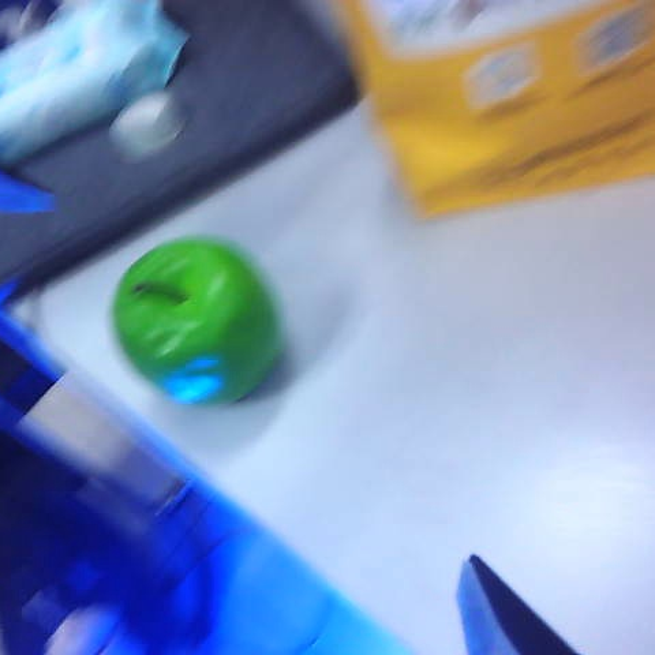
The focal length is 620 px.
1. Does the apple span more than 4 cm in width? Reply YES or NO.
YES
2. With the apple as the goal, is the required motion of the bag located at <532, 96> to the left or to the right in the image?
left
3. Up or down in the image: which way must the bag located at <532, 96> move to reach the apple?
down
